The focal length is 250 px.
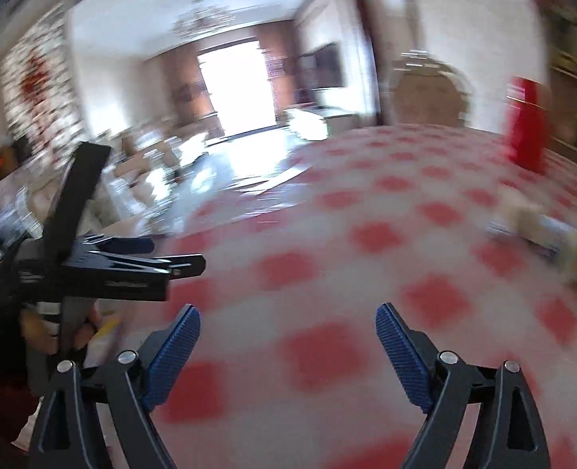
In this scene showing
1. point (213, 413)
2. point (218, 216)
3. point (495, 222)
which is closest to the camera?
point (213, 413)

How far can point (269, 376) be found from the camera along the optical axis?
0.569ft

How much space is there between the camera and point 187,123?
453.3cm

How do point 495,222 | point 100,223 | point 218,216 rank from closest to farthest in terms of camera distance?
1. point 495,222
2. point 218,216
3. point 100,223

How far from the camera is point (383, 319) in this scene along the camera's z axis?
0.100m

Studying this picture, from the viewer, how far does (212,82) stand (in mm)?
4197

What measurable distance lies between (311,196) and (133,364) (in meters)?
0.376

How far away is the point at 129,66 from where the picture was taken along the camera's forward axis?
10.028ft

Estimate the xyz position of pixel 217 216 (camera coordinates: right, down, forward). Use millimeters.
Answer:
(-122, -31, 414)

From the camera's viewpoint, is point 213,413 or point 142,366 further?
point 213,413

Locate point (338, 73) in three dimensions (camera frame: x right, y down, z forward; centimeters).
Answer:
(69.9, -229.5, 290.1)

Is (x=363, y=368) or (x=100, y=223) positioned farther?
(x=100, y=223)

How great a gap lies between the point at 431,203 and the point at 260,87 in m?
5.146

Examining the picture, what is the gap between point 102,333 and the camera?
0.228 metres

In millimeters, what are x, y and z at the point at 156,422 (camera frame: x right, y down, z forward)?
(-113, 159, 140)

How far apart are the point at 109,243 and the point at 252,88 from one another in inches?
205.98

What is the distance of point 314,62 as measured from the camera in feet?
11.756

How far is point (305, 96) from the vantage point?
4.607 m

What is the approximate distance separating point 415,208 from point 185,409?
0.374 meters

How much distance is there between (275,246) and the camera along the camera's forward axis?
1.030 feet

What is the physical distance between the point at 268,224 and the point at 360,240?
0.137 m

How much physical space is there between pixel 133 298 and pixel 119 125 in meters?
4.204

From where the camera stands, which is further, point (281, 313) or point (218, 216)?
point (218, 216)
